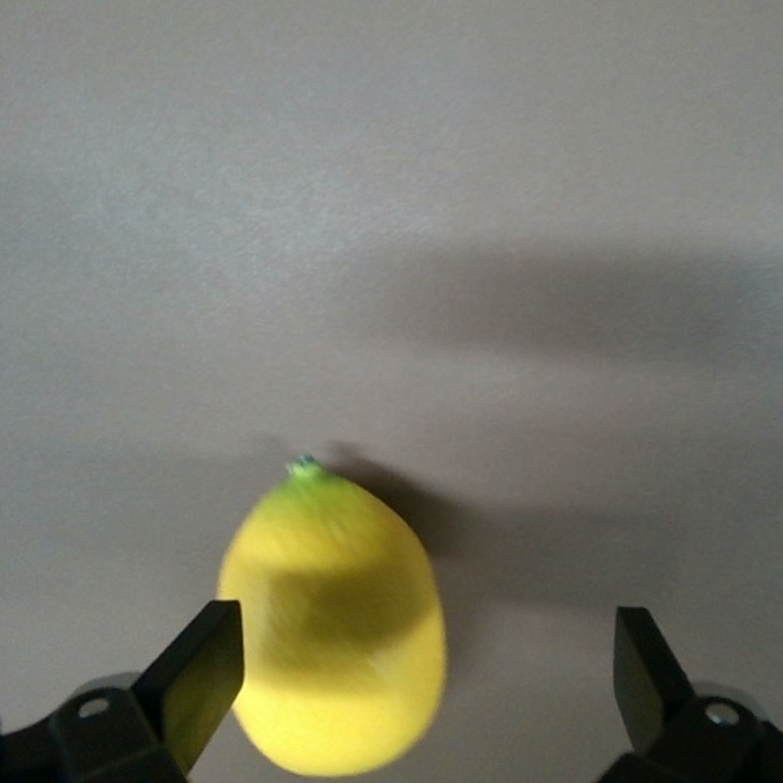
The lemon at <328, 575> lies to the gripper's left.
